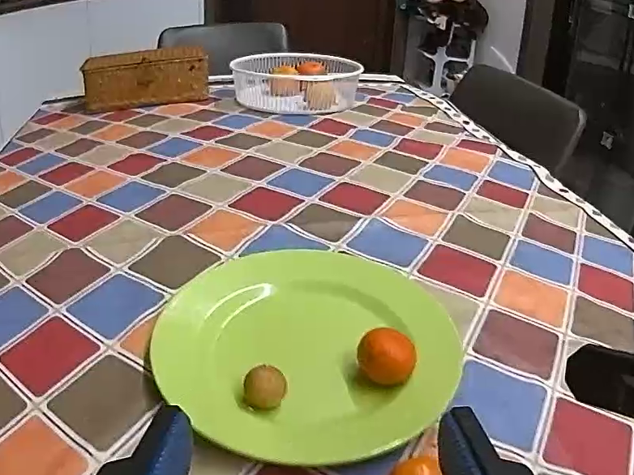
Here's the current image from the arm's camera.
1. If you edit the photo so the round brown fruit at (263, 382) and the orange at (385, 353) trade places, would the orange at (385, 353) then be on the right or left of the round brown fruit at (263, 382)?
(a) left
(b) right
(a)
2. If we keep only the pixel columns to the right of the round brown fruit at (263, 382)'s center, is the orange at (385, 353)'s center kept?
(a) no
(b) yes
(b)
